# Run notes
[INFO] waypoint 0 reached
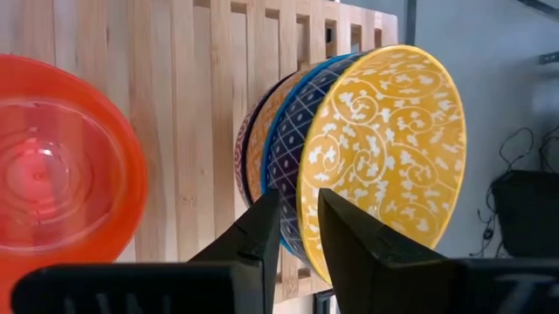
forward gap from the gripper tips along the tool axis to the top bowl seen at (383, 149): 77 mm
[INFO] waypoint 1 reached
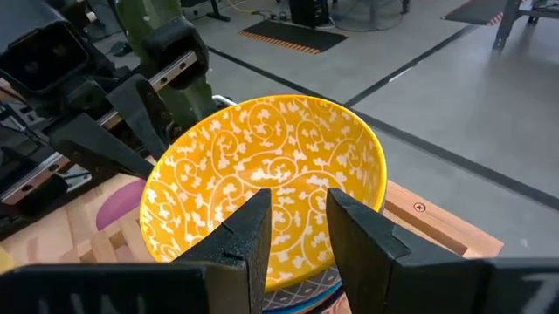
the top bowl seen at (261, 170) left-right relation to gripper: Left
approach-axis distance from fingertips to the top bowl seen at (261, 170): 81 mm
